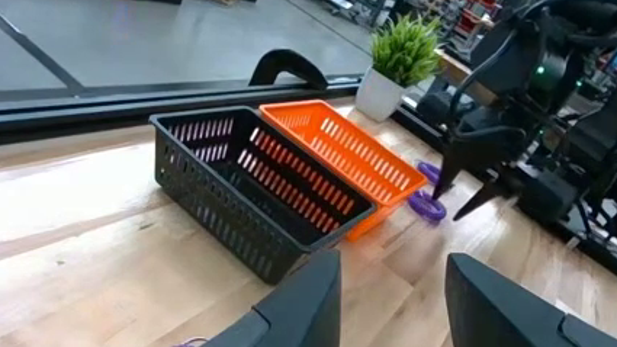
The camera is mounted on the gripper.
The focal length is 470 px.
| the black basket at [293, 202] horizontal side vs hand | left |
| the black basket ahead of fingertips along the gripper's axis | 29.6 cm |
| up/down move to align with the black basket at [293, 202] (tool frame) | down by 9.4 cm |
